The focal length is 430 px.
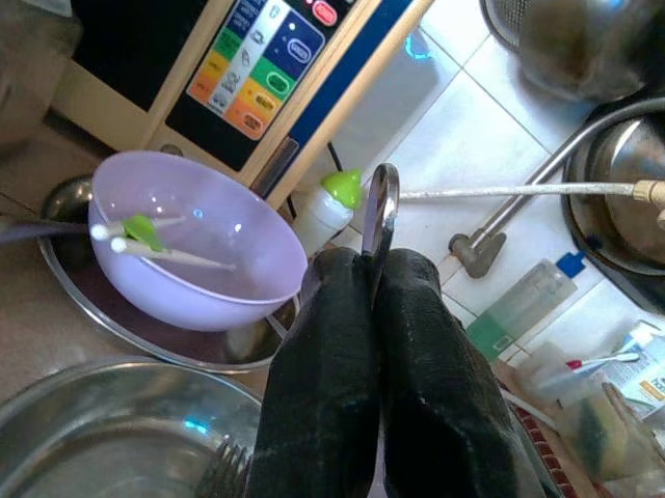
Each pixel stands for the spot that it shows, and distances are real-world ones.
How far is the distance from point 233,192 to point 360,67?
0.457 feet

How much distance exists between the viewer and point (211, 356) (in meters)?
0.249

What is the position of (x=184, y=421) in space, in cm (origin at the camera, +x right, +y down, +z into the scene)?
(-7.7, 9.0, 21.9)

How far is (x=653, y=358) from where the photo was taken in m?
0.562

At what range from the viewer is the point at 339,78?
0.328m

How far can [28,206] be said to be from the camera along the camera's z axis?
27.0 centimetres

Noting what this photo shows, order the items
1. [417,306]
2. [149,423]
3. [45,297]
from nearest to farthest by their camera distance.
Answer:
[417,306] → [149,423] → [45,297]

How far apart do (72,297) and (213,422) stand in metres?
0.100

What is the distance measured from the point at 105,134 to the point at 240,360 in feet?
0.708

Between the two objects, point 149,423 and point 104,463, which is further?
point 149,423

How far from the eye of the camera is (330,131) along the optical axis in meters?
0.349

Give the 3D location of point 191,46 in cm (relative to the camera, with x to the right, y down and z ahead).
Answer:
(-10.3, -15.3, 31.0)

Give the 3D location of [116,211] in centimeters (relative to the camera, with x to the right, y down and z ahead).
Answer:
(-12.8, -2.4, 25.1)

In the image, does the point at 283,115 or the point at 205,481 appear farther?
the point at 283,115

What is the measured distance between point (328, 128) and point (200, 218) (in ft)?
0.419

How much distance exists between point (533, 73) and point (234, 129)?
1.026ft

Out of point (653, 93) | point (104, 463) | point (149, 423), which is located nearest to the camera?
point (104, 463)

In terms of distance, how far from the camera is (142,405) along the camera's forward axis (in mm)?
205

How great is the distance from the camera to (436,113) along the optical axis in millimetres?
501

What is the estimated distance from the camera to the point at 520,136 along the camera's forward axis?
1.696 feet

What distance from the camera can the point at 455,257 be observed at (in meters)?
0.587

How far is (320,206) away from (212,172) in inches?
5.40

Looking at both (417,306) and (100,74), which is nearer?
(417,306)
